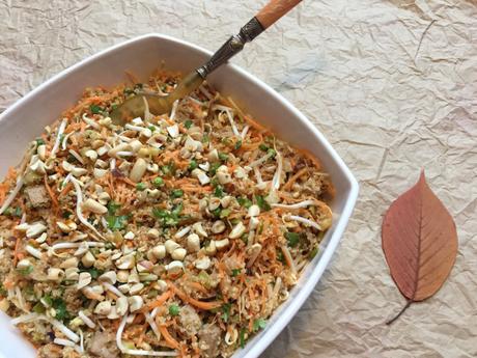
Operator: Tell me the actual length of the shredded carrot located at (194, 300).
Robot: 1.2in
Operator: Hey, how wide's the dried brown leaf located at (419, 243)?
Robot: 2.0in
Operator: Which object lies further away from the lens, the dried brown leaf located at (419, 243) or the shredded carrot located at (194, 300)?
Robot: the dried brown leaf
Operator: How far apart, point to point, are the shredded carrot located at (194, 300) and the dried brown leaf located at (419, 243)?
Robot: 7.0in
